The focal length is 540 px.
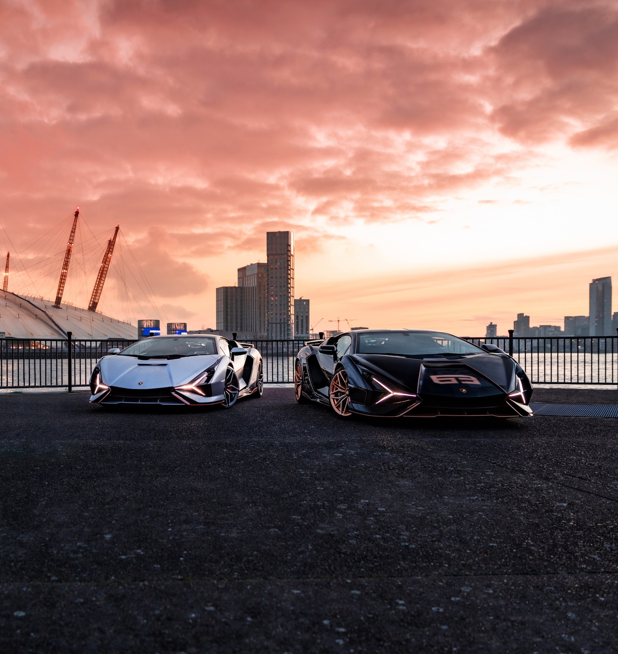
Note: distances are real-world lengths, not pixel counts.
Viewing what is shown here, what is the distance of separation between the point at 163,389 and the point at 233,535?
5339 millimetres

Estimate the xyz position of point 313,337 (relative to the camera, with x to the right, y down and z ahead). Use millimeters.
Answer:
(120, 271, 14453)

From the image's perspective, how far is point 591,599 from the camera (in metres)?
2.21

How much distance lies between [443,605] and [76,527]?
206 centimetres

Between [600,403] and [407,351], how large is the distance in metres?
4.01

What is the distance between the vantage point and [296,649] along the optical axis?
1842mm

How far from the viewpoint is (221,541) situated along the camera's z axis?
283 cm

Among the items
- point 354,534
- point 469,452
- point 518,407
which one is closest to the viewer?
point 354,534

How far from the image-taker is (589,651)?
184cm

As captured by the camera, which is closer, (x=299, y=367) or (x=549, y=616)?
(x=549, y=616)

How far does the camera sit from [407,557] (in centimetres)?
263

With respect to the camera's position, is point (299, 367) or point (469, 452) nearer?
point (469, 452)

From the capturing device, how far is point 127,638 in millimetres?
1910

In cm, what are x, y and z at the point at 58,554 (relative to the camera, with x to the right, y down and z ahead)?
(-124, 113, 265)

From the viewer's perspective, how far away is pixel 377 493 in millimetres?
3758

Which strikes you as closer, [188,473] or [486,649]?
[486,649]

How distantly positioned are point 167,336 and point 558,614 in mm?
8560

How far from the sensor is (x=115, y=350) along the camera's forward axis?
351 inches

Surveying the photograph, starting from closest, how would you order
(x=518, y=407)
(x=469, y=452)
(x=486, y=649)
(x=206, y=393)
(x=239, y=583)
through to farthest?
(x=486, y=649)
(x=239, y=583)
(x=469, y=452)
(x=518, y=407)
(x=206, y=393)

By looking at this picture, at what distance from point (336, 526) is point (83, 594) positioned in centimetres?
138

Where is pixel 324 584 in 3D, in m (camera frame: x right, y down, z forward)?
(0.07, 1.12, 2.33)

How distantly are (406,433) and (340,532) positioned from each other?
3.44 m

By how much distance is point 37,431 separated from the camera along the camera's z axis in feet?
20.7
